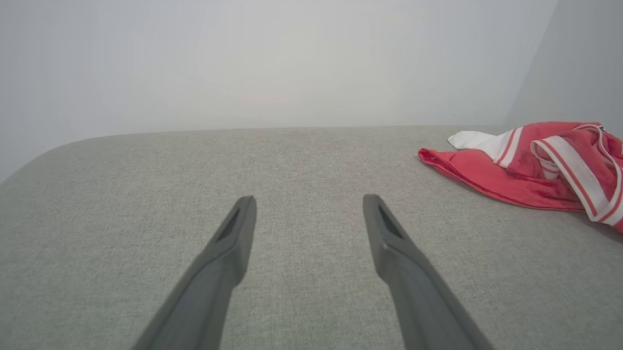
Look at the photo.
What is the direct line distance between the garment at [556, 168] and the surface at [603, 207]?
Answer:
5.6 cm.
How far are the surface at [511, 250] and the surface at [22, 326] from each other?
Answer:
37.4 cm.
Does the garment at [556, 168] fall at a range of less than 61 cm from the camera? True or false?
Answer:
True.
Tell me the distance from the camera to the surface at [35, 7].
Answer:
38.7 cm.
